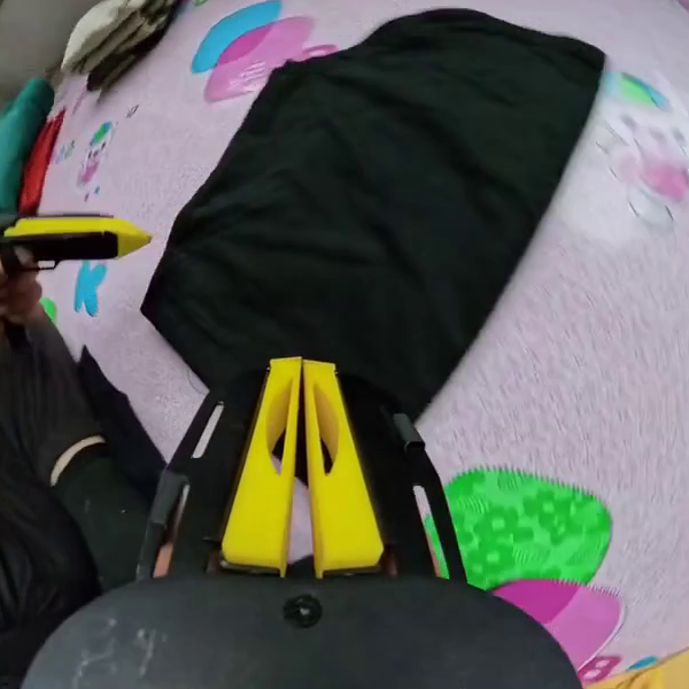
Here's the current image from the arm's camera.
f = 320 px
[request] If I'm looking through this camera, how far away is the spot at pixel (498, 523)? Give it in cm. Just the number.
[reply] 21.4
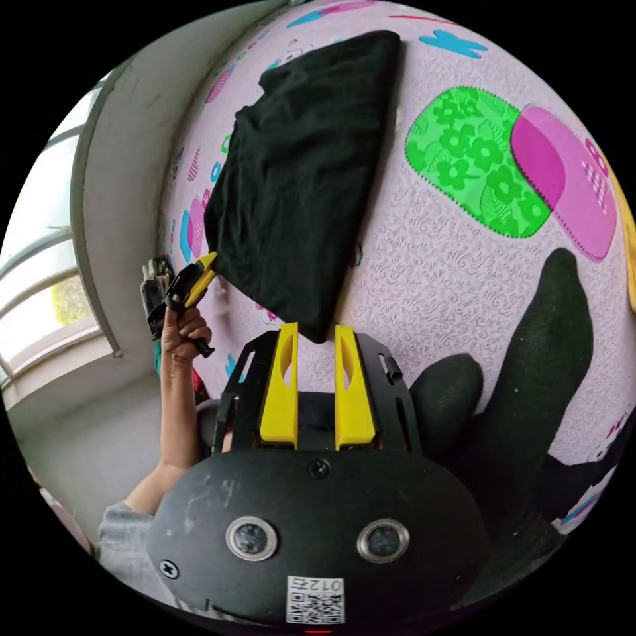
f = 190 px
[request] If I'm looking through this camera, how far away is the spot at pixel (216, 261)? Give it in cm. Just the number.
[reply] 31.6
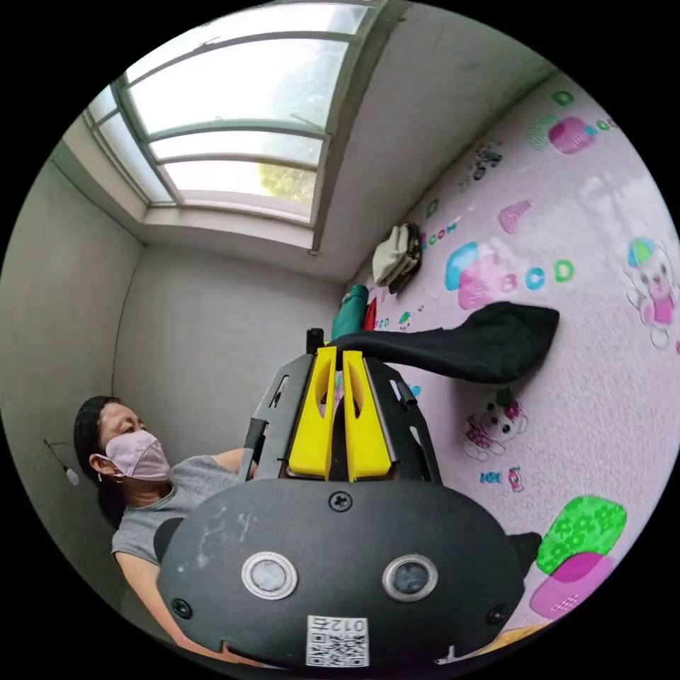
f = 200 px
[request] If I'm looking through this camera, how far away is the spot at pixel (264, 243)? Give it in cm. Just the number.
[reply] 173.9
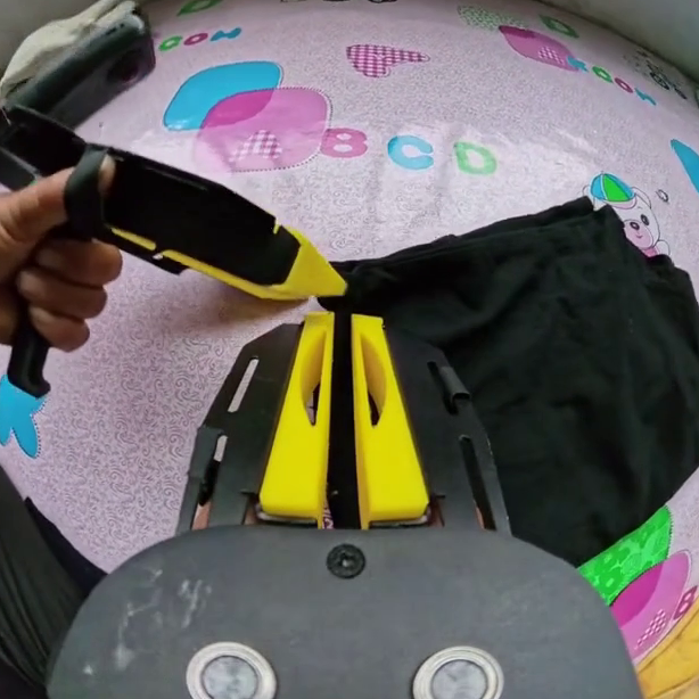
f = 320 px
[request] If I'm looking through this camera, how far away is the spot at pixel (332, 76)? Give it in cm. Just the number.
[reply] 32.1
